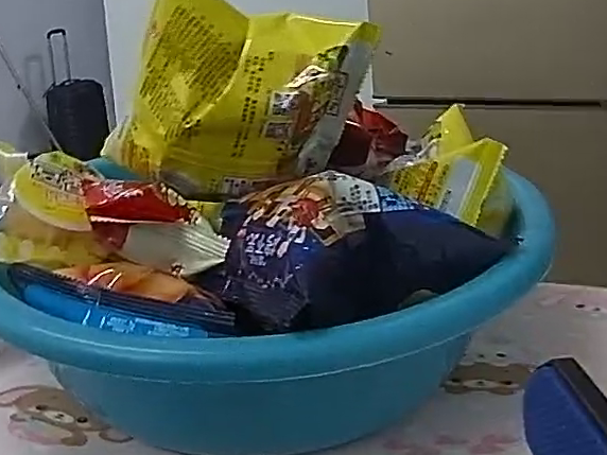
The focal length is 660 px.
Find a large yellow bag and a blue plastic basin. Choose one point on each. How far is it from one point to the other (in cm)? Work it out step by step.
Large yellow bag: pixel (244, 101), depth ≈ 29.3 cm
Blue plastic basin: pixel (356, 398), depth ≈ 26.7 cm
Difference across the image ≈ 13.8 cm
Depth difference = 29.3 - 26.7 = 2.6 cm
Distance = √(difference across the image² + depth difference²) = √(13.8² + 2.6²) = 14.0 cm
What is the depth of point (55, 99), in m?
3.334
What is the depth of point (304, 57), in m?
0.297
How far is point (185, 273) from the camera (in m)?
0.315
